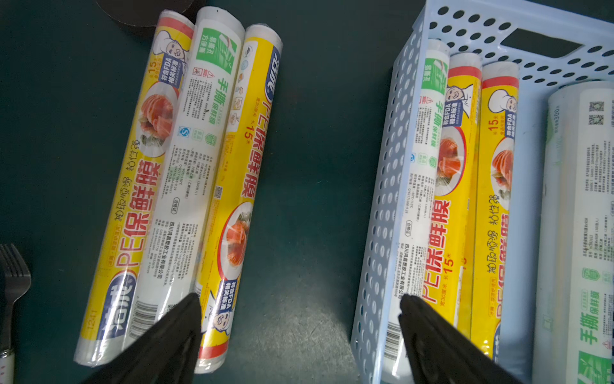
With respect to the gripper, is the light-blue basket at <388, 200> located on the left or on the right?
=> From what I can see, right.
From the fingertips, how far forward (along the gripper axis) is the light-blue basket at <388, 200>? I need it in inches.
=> Estimated 3.9 inches.
